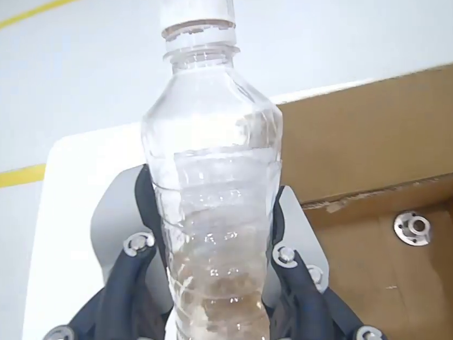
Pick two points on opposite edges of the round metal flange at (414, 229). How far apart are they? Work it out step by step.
True size ~ 5.9 cm
Edge pixels: (393, 229), (431, 229)
Size in pixels = 431 - 393 = 38 px
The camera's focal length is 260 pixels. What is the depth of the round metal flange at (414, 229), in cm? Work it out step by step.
Distance = focal length * true size / size in pixels = 260 * 5.9 / 38 = 40.4 cm
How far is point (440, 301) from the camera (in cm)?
36.5
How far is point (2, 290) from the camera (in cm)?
121.9
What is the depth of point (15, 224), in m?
1.329
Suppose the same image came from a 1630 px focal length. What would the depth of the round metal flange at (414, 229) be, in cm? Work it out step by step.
Distance = focal length * true size / size in pixels = 1630 * 5.9 / 38 = 253.1 cm
